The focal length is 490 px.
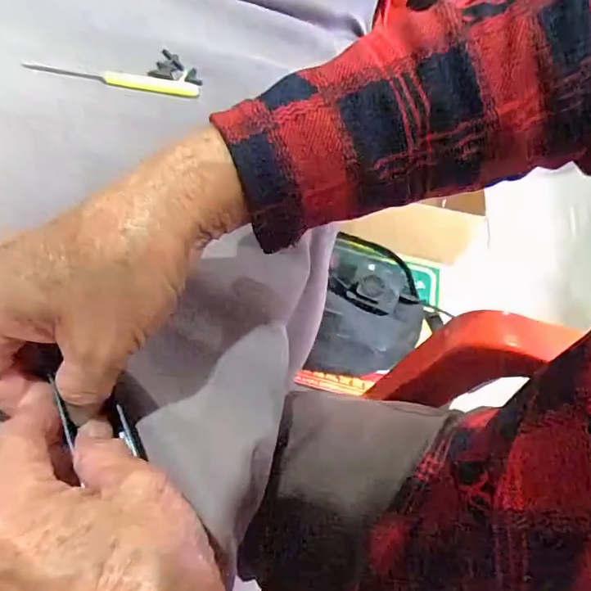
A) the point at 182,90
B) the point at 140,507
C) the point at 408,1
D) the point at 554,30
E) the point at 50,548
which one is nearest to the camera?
the point at 50,548

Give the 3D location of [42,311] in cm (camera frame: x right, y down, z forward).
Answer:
(-9.4, 0.6, 18.3)

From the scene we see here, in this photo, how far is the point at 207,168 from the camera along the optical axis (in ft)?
0.591

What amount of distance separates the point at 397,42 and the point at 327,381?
0.567 meters

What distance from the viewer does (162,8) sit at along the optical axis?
0.392m

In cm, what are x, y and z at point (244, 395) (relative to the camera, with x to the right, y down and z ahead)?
(-2.7, 5.3, 26.1)

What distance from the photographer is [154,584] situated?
150 millimetres

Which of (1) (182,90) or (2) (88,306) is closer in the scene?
(2) (88,306)

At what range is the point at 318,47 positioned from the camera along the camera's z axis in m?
0.421

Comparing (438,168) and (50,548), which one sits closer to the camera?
(50,548)

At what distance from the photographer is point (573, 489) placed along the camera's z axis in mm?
166

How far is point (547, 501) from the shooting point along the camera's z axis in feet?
0.566

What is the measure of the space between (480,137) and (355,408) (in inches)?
9.05

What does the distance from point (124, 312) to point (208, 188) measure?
0.055 meters

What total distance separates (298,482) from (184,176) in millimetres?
245

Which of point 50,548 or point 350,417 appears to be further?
point 350,417

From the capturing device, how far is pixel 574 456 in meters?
0.169

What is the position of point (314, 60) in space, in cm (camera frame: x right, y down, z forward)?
(1.7, -20.2, 42.4)

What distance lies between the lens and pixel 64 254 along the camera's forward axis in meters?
0.176

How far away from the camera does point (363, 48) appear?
7.98 inches

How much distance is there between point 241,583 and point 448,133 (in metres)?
0.362

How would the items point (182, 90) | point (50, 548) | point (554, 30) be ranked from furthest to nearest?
point (182, 90) > point (554, 30) > point (50, 548)
